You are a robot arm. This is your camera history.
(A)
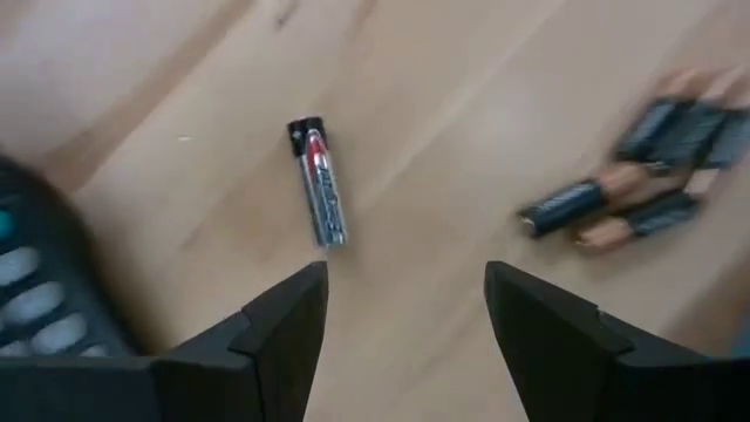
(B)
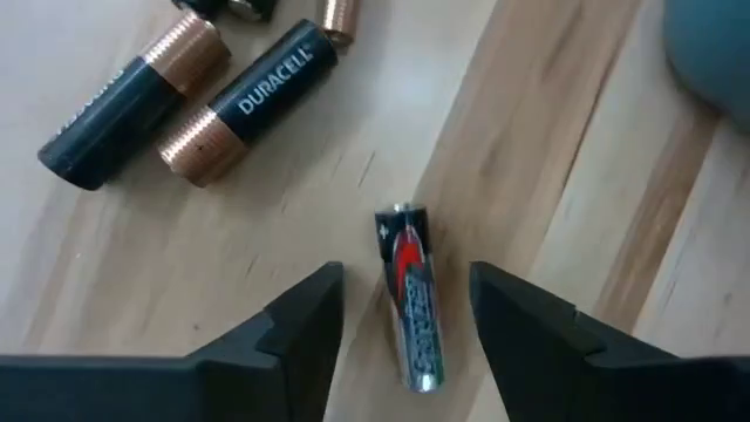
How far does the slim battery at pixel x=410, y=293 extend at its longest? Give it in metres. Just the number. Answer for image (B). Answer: 0.043
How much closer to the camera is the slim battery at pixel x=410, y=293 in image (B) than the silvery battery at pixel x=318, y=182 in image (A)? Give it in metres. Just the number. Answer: 0.058
